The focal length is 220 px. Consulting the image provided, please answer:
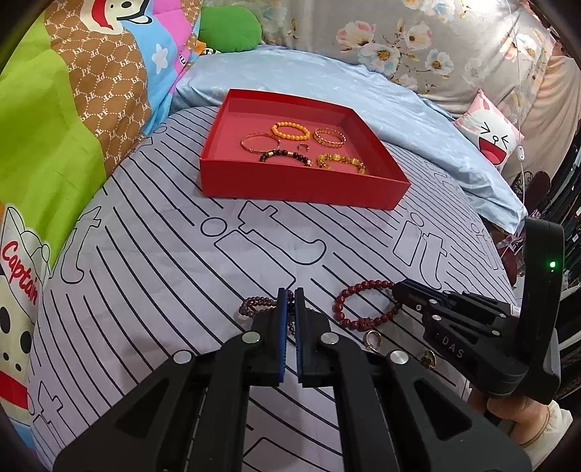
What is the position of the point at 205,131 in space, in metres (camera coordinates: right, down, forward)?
(-0.133, -0.164, 0.306)

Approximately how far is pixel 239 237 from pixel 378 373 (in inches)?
6.62

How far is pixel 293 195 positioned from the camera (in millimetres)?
239

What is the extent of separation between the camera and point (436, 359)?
16.4 centimetres

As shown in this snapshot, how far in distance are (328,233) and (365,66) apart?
45.39 inches

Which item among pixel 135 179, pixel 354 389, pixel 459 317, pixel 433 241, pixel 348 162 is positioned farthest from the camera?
pixel 348 162

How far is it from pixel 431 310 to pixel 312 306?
98mm

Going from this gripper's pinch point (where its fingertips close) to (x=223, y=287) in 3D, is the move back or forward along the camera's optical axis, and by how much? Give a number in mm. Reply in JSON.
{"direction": "forward", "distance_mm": 42}

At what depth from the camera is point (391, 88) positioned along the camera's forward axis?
2.679 feet

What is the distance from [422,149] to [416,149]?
21mm

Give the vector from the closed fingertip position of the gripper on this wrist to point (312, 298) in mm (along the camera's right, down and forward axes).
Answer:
(19, 18, 53)

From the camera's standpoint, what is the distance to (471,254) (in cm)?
26.8

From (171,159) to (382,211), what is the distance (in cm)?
28.6

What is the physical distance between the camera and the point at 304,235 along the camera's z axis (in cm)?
22.2

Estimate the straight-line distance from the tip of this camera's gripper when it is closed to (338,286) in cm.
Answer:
7.9

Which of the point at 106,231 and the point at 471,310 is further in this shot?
the point at 106,231

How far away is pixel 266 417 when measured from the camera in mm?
118

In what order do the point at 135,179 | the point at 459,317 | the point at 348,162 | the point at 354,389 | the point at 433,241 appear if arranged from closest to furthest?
the point at 354,389 < the point at 459,317 < the point at 135,179 < the point at 433,241 < the point at 348,162

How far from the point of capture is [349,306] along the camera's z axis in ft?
0.610

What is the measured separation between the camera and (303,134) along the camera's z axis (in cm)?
35.2

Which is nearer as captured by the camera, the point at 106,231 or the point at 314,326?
the point at 314,326

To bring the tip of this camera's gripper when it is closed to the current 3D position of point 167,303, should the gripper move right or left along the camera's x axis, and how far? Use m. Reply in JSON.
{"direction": "left", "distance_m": 0.097}

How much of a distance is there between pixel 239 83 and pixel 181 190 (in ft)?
1.015

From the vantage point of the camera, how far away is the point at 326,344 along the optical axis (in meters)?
0.073

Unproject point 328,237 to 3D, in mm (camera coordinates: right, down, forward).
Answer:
(39, 1, 226)

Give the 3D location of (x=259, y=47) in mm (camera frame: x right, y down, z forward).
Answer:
(-143, -890, 770)

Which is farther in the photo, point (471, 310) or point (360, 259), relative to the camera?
point (360, 259)
